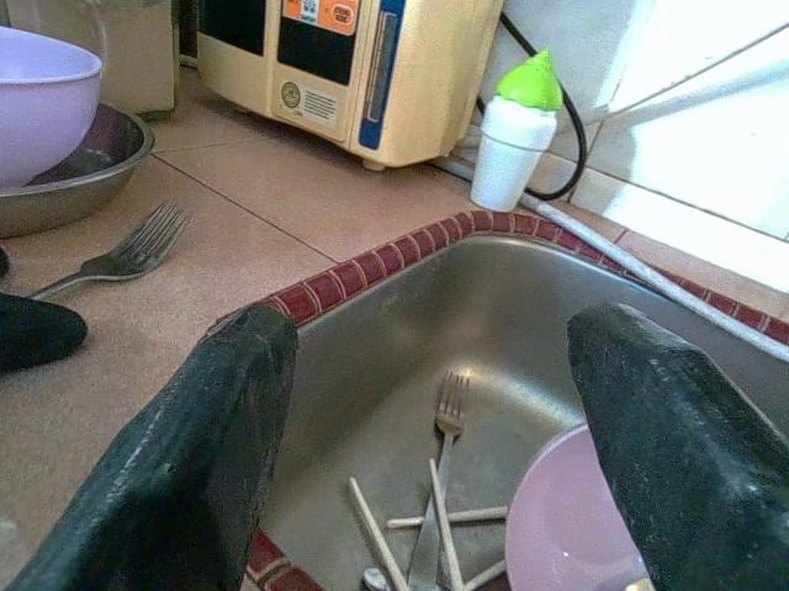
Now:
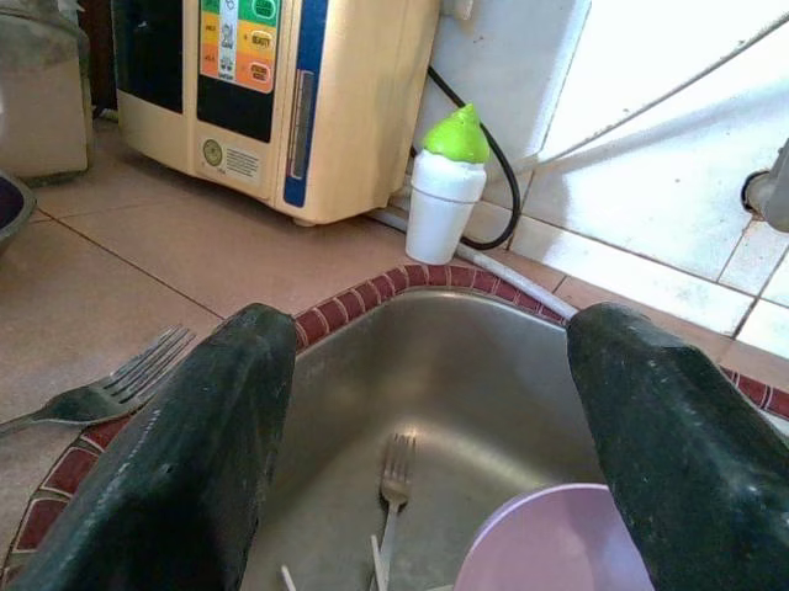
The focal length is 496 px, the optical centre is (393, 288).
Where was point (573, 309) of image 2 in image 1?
[635, 261]
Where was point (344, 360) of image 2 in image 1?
[413, 295]
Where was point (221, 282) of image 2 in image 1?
[304, 216]
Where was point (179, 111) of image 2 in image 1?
[259, 53]
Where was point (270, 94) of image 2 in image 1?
[352, 36]
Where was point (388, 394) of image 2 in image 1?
[448, 333]
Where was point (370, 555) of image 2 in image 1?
[428, 476]
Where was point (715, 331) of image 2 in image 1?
[779, 290]
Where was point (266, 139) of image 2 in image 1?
[345, 82]
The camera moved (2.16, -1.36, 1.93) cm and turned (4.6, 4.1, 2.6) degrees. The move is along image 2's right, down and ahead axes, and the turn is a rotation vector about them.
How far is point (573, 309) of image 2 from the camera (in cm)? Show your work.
In image 1: (635, 261)
Lens distortion: small
Without the rotation = (635, 261) rotated by (-4.6, -4.1, -2.6) degrees = (592, 291)
Disparity in x = 592 - 573 = 19 px
Pixels from centre = 592 - 393 = 199 px
Depth = (focal length · move right - pixels from centre · move ahead) / disparity = (496 · 2.16 - 199 · 1.93) / 19 = (1071.36 - 384.07) / 19 = 687.29 / 19 = 36.2 cm
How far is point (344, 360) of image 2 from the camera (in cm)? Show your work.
In image 1: (413, 295)
Lens distortion: small
Without the rotation = (413, 295) rotated by (-4.6, -4.1, -2.6) degrees = (379, 335)
Disparity in x = 379 - 344 = 35 px
Pixels from centre = 379 - 393 = -14 px
Depth = (focal length · move right - pixels from centre · move ahead) / disparity = (496 · 2.16 - (-14) · 1.93) / 35 = (1071.36 - (-27.02)) / 35 = 1098.38 / 35 = 31.4 cm
